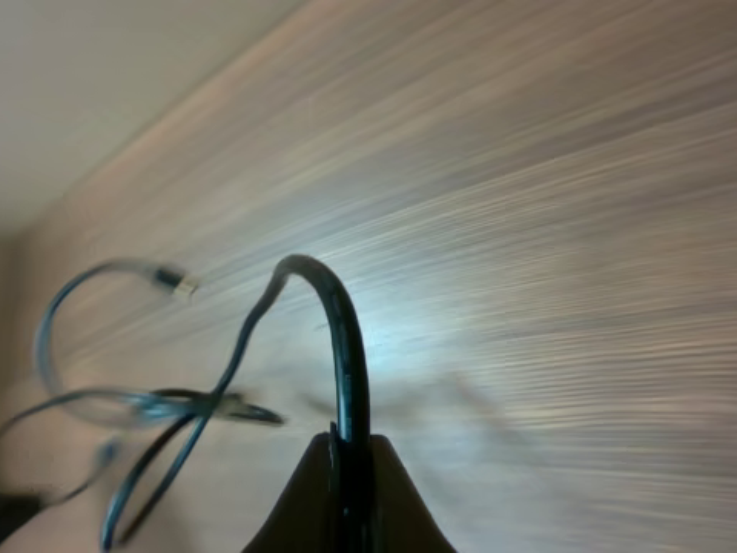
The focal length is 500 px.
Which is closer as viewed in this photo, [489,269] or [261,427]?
[489,269]

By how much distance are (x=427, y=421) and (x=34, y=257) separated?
0.770 metres

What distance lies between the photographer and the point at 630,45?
0.902 feet

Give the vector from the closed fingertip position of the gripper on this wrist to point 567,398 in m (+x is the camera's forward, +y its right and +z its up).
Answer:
(0.175, 0.110, -0.031)

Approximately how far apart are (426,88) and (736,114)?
0.186 metres

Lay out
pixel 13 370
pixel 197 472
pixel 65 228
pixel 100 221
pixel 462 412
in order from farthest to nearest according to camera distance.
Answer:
1. pixel 13 370
2. pixel 65 228
3. pixel 100 221
4. pixel 197 472
5. pixel 462 412

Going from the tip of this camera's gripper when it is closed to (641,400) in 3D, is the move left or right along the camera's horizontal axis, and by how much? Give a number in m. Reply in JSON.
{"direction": "right", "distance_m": 0.138}

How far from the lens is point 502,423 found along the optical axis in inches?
11.39

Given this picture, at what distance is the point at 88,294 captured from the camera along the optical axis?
65.1cm

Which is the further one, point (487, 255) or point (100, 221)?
point (100, 221)

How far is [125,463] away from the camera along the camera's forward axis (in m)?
0.535

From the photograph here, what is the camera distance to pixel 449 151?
1.104ft

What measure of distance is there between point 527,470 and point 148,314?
43.6cm

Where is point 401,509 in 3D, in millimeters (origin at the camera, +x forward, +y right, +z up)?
(64, 4, -30)

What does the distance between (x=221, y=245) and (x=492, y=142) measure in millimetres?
279

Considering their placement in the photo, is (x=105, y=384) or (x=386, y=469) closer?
(x=386, y=469)

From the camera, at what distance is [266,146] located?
1.505ft

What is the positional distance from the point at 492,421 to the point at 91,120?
0.572 metres

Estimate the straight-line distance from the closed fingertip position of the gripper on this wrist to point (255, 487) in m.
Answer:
0.352

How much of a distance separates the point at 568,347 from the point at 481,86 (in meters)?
0.176

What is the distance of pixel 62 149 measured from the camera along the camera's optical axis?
641 millimetres

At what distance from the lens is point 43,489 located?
65.5 centimetres

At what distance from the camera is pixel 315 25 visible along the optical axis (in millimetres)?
440

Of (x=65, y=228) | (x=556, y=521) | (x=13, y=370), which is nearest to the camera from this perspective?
(x=556, y=521)

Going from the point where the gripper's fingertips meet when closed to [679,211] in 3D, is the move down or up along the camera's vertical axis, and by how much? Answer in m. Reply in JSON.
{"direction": "up", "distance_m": 0.067}

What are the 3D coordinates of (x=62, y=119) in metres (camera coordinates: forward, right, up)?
(0.577, -0.365, 0.188)

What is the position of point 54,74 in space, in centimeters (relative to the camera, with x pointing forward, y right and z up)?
(50.5, -32.8, 21.1)
